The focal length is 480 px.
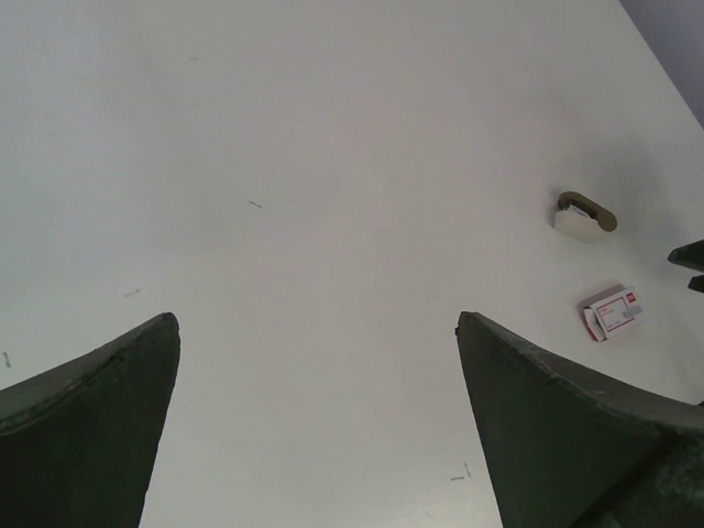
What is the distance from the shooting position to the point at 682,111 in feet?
2.275

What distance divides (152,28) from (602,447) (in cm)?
54.2

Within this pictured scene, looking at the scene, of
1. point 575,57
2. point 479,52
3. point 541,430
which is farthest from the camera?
point 575,57

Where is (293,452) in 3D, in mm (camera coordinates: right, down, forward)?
(-48, 153, 380)

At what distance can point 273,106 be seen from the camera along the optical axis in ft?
1.600

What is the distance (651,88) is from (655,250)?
0.262 m

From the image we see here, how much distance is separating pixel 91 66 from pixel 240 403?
0.348 m

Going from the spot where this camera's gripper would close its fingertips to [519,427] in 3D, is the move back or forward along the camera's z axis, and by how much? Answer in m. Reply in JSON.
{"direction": "back", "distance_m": 0.044}

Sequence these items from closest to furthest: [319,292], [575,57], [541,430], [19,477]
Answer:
[19,477]
[541,430]
[319,292]
[575,57]

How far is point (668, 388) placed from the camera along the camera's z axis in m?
0.522

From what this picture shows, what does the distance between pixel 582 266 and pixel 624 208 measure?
4.49 inches

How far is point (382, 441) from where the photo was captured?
406 mm

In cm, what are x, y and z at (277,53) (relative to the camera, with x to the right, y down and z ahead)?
(-8.2, -22.9, 51.3)

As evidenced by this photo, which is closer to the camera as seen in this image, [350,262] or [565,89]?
[350,262]

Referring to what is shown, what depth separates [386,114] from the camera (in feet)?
1.735

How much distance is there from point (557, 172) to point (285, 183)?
1.084 feet

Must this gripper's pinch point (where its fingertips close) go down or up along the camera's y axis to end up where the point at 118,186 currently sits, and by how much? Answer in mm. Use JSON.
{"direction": "up", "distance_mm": 87}

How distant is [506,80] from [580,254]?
23.5 centimetres

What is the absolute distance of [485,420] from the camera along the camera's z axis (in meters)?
0.128

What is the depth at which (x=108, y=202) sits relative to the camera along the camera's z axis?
1.318ft

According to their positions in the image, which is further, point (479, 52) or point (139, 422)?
point (479, 52)

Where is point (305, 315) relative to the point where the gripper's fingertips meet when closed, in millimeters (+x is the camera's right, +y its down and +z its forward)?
(-32, 27, 274)

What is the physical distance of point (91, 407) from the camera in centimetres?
8.9

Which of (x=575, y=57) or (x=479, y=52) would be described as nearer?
(x=479, y=52)

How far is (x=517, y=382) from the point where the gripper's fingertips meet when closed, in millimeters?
64

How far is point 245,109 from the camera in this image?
0.476 meters

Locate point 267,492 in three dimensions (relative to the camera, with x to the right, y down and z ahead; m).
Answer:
(-0.066, 0.179, 0.365)
